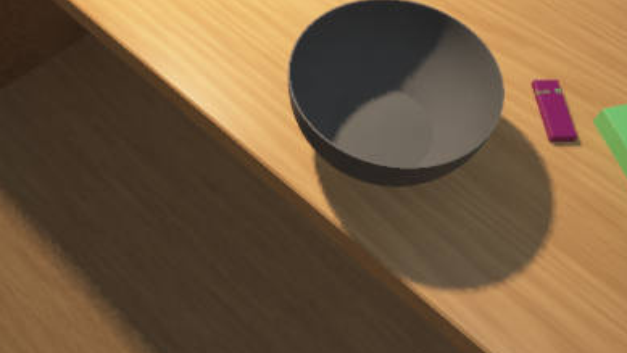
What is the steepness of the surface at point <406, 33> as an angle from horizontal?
72 deg
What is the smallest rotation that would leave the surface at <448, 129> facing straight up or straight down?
44 deg
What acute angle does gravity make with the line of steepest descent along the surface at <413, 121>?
90 deg
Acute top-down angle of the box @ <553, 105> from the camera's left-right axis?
87 deg
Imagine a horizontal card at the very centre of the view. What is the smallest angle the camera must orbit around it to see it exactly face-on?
30 deg
